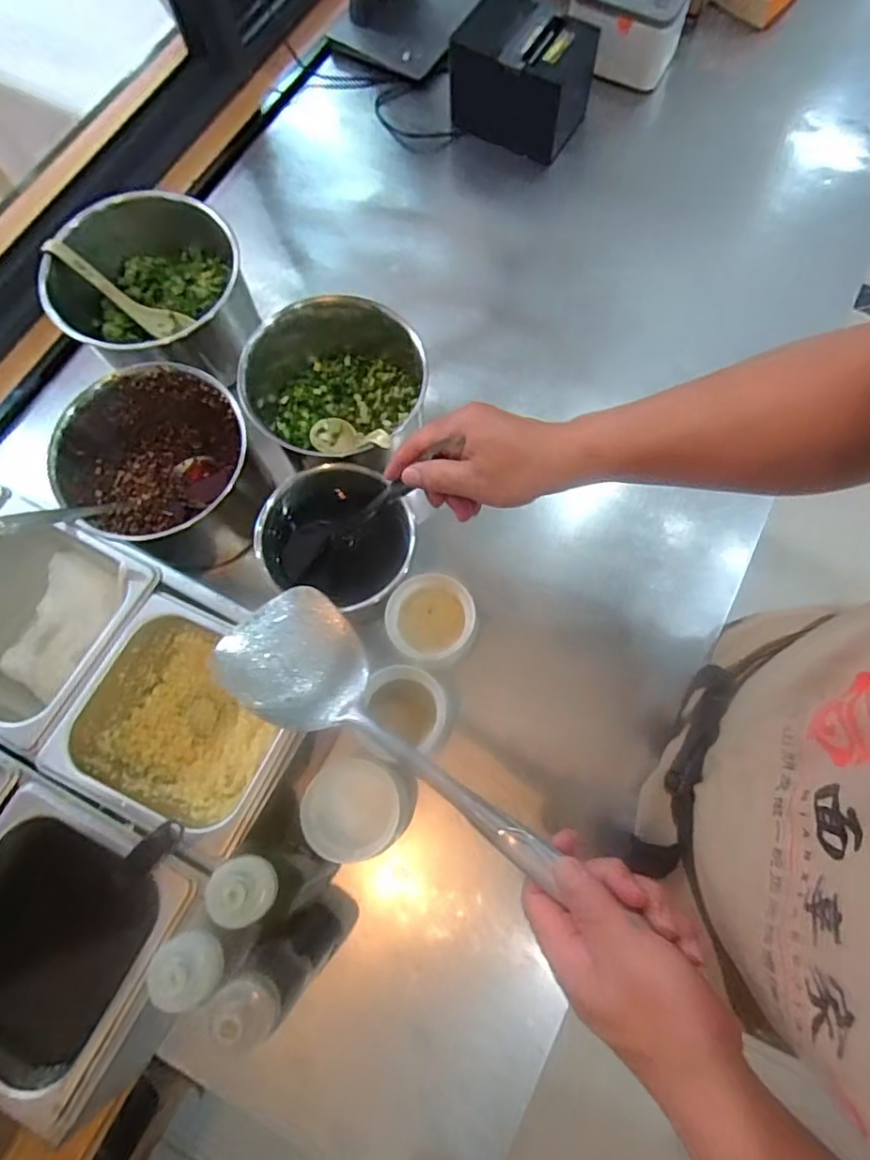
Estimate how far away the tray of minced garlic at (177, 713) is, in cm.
50.3
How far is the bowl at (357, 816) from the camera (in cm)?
52.8
